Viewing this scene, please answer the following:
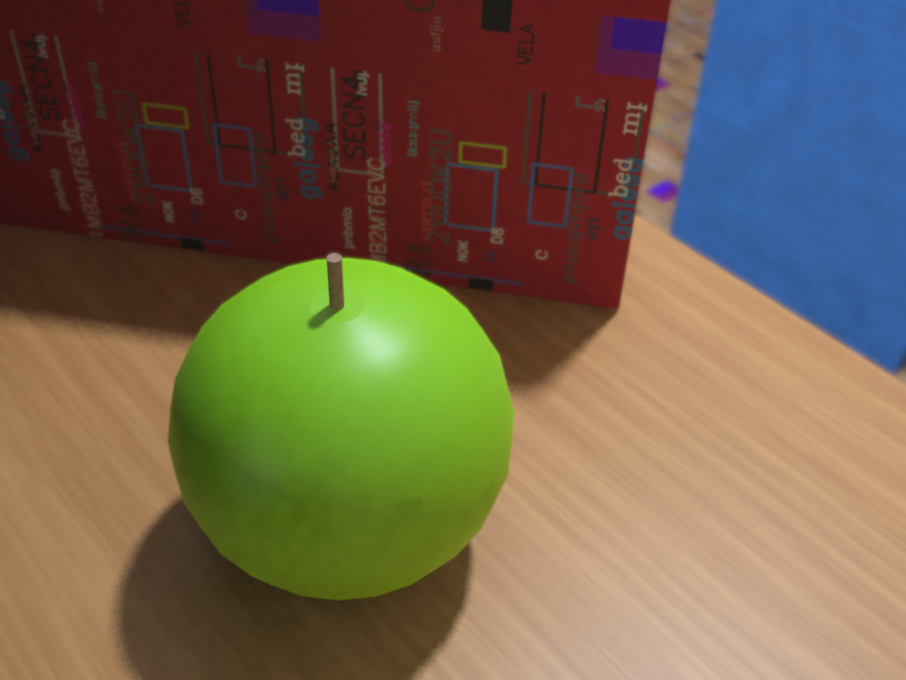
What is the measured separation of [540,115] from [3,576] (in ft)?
0.483

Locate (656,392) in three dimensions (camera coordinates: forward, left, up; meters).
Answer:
(0.253, -0.048, -0.012)

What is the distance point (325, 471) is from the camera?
0.562ft

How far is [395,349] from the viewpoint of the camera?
17.8 centimetres

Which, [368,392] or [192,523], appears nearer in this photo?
[368,392]

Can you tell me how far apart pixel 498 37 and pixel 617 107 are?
0.030 meters

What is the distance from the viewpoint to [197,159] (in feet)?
0.879

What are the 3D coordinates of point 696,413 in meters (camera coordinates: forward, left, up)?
(0.249, -0.056, -0.017)

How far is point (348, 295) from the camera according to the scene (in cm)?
18.5

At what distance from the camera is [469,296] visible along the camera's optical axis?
27.8cm

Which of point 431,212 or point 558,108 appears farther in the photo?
point 431,212

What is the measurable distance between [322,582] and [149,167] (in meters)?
0.134

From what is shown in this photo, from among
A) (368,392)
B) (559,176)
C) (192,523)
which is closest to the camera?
(368,392)

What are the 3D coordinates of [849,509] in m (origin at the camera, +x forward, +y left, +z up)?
(0.229, -0.084, -0.036)

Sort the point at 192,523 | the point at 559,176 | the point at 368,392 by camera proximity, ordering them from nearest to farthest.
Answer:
1. the point at 368,392
2. the point at 192,523
3. the point at 559,176

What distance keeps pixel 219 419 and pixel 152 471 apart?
0.205ft

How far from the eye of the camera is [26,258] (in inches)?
11.19

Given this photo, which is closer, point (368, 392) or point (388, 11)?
point (368, 392)

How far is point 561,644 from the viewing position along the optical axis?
7.97 inches

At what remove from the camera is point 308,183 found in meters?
0.266

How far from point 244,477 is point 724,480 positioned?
11.0 centimetres

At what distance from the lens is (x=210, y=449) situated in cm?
17.8

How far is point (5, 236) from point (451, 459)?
0.562 ft
